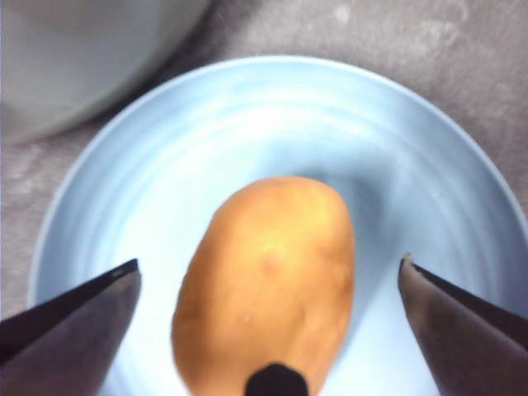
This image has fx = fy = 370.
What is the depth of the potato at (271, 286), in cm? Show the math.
Physical span ≈ 5.5 cm
Endpoints: (181, 286), (353, 286)
Apparent span = 353 − 181 = 172 px
Distance = focal length × physical span ÷ apparent span = 370 × 5.5 ÷ 172 = 11.8 cm
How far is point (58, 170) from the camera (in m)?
0.194
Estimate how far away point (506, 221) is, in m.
0.140
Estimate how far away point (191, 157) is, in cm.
17.5
